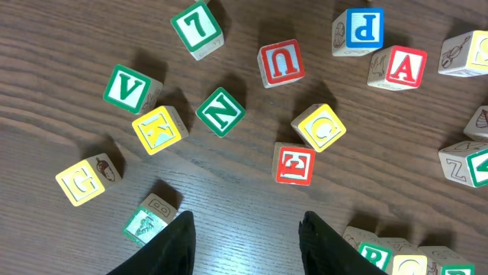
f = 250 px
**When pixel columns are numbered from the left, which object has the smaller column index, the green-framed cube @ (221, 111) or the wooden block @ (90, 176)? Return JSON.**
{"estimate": "the wooden block"}

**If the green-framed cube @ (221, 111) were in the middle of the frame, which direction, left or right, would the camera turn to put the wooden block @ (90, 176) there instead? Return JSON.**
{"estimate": "left"}

